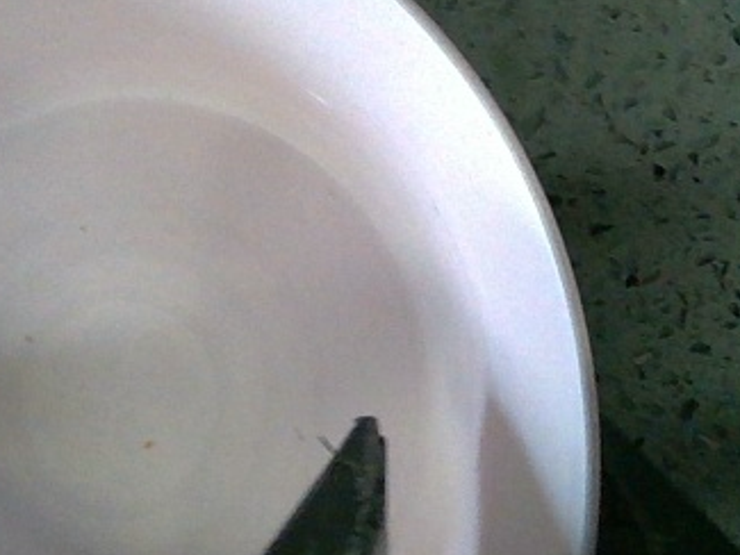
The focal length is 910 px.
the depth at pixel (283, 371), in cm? Approximately 11.8cm.
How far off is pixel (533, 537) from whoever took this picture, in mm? Approximately 83mm.
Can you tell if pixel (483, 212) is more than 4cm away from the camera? Yes.
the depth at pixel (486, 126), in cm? Approximately 7.5cm.
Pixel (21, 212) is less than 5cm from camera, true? No.
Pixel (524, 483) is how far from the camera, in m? Approximately 0.085m.
